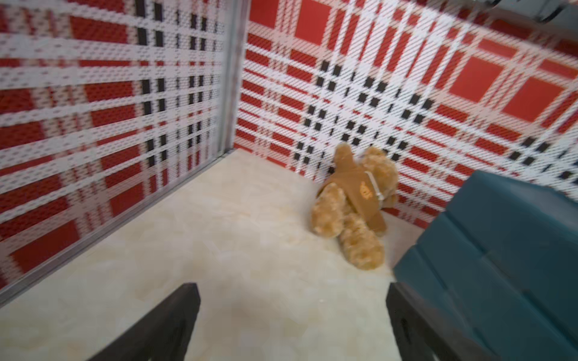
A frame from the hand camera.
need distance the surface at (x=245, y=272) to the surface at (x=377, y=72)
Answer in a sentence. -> The actual distance between the surface at (x=245, y=272) and the surface at (x=377, y=72) is close to 48.0 cm.
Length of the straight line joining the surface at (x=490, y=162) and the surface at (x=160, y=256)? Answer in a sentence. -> The distance from the surface at (x=490, y=162) to the surface at (x=160, y=256) is 71.7 cm.
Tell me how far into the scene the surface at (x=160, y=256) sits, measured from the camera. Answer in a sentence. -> Seen from the camera, the surface at (x=160, y=256) lies at a depth of 29.6 cm.
